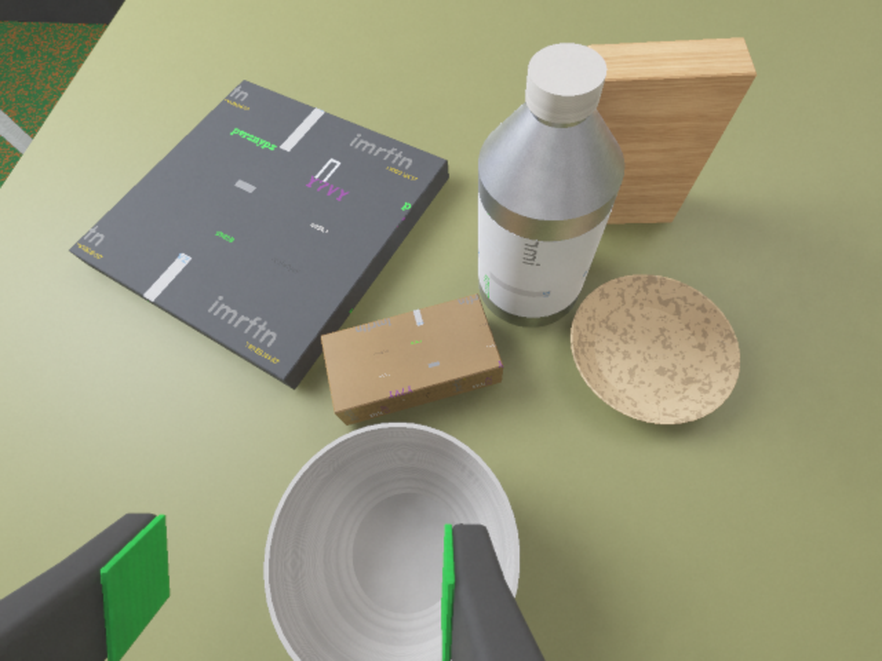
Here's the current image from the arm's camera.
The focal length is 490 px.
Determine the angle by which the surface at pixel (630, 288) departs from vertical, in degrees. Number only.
51
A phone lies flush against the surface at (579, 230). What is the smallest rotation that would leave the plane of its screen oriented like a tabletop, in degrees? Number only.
90
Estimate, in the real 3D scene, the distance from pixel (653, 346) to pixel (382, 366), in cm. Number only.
17
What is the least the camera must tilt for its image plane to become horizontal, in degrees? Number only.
25
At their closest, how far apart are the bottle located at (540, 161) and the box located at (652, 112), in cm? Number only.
2
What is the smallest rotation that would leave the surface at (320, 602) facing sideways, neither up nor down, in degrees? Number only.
31
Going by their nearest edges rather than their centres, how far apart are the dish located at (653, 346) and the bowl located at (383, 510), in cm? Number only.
9
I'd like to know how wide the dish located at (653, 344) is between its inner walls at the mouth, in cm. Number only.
10
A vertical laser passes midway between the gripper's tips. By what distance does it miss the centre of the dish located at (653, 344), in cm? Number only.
19
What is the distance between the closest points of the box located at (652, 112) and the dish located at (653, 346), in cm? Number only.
5
